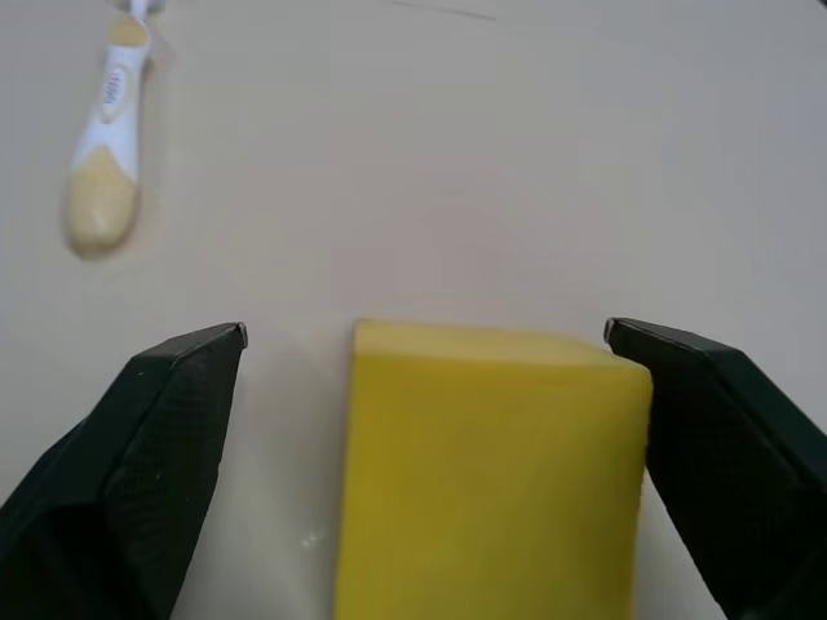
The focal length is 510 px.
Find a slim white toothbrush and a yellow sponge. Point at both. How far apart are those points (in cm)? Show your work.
Slim white toothbrush: at (101, 187), depth: about 12.1 cm
Yellow sponge: at (498, 439), depth: about 7.2 cm
Gap in the image plane: about 9.8 cm
Depth gap = 12.1 - 7.2 = 4.9 cm
Distance = sqrt(gap in the image plane^2 + depth gap^2) = sqrt(9.8^2 + 4.9^2) = 11.0 cm
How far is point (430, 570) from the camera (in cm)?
7.0
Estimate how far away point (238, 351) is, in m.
0.091
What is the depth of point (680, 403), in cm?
7.6
